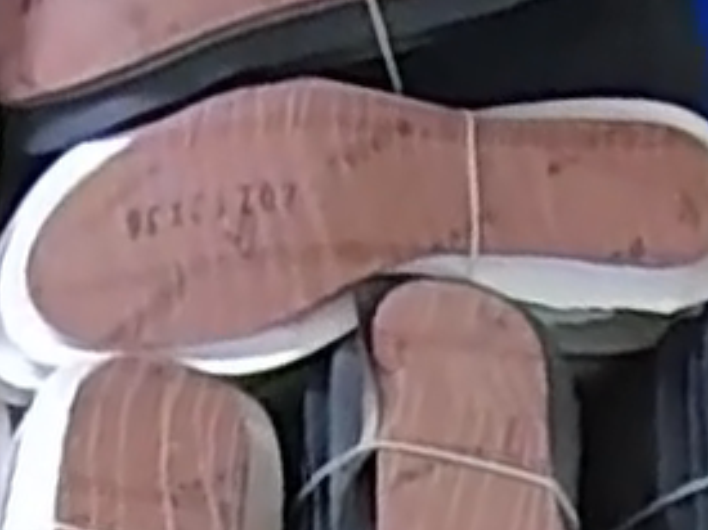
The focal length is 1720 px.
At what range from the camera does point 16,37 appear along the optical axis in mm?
563

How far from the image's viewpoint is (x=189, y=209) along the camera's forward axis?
517mm

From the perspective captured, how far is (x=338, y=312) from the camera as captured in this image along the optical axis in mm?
509

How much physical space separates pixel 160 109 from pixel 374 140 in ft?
0.228

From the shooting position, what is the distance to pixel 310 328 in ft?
1.663

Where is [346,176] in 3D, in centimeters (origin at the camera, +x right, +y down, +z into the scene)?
(-0.2, -2.7, 52.2)

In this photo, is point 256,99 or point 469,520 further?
point 256,99

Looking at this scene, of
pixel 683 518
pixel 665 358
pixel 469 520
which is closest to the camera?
pixel 469 520

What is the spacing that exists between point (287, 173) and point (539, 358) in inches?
3.68

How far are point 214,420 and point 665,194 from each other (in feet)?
0.562

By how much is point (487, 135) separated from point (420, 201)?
0.118ft

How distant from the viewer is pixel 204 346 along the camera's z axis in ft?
1.658

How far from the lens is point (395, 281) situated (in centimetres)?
51.3

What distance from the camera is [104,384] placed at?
48.3cm

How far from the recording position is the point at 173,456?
1.555ft

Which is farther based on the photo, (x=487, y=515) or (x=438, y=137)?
(x=438, y=137)

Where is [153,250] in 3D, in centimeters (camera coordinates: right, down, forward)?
(-6.0, -0.4, 51.5)

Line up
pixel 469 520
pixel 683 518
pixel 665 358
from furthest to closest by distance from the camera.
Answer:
pixel 665 358
pixel 683 518
pixel 469 520

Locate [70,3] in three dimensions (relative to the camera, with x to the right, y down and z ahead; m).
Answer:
(-0.091, -0.084, 0.550)

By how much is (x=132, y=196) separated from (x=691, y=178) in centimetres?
18.3

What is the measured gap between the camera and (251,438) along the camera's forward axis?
489 mm

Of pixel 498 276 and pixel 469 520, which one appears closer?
pixel 469 520

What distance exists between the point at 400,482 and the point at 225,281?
0.293 feet
